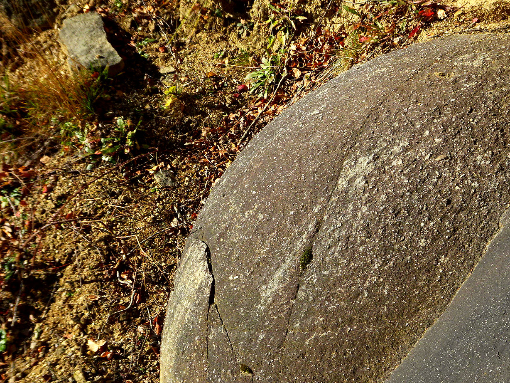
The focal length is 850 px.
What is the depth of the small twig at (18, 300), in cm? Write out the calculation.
Edge pixels: (22, 280), (12, 327)
Actual size ≈ 12.7 cm
Size in the image = √((22 − 12)² + (327 − 280)²) = 48 px
Distance from the camera = focal length × actual size / size in the image = 850 × 12.7 / 48 = 224.9 cm
